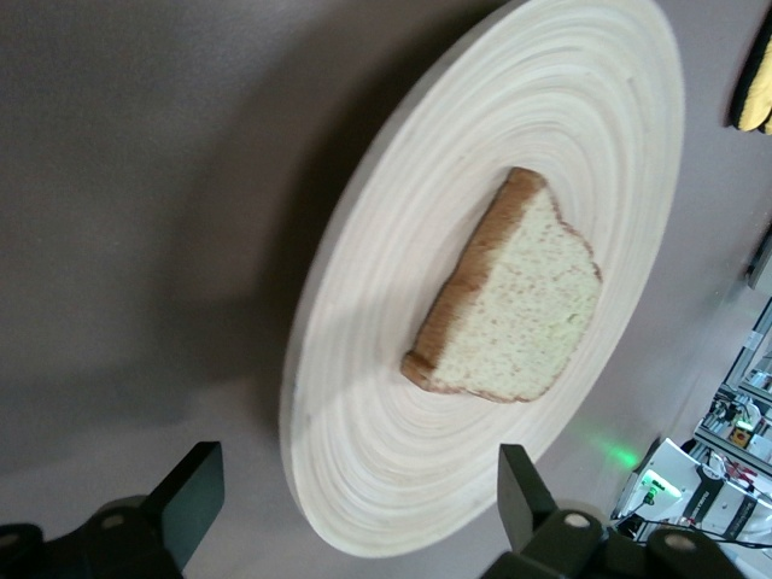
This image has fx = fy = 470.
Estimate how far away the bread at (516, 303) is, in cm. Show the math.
Actual size ≈ 10.7 cm
Edges: (466, 393), (563, 222)
Size in pixels = sqrt((563 - 466)^2 + (393 - 222)^2) = 197 px
Distance = focal length * actual size / size in pixels = 470 * 10.7 / 197 = 25.5 cm
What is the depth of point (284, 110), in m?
0.155
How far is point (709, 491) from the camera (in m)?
1.062
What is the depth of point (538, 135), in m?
0.229
